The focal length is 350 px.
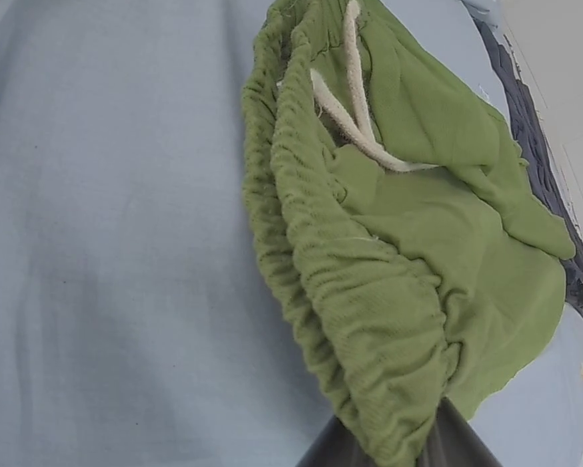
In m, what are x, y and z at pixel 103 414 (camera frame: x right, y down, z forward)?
(-0.056, 0.051, 0.092)

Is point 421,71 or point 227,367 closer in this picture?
point 227,367

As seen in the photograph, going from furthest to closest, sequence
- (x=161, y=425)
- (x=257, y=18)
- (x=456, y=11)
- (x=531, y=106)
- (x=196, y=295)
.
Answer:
(x=531, y=106), (x=456, y=11), (x=257, y=18), (x=196, y=295), (x=161, y=425)

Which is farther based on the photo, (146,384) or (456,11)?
(456,11)

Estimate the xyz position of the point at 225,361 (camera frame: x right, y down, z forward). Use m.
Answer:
(-0.024, 0.044, 0.120)

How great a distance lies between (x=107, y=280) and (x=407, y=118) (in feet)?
0.51

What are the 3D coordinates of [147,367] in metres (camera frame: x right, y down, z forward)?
(-0.046, 0.040, 0.105)

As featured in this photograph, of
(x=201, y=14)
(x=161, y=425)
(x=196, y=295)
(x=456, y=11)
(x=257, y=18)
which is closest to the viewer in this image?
(x=161, y=425)

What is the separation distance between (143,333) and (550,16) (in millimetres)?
1387

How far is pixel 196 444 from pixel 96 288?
56mm

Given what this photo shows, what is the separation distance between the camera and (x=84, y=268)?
102mm

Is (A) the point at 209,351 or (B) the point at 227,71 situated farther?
(B) the point at 227,71

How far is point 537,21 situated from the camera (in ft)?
2.84

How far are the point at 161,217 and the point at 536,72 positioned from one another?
123.1 cm

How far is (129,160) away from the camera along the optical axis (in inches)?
4.71

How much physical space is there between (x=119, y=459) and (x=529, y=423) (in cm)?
30.8

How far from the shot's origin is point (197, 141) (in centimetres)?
13.9

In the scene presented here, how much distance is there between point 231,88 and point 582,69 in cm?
115.5

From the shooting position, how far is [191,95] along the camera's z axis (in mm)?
142

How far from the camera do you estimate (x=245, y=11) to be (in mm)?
176

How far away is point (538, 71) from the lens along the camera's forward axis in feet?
2.83

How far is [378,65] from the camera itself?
0.517 ft

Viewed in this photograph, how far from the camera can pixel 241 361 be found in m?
0.12
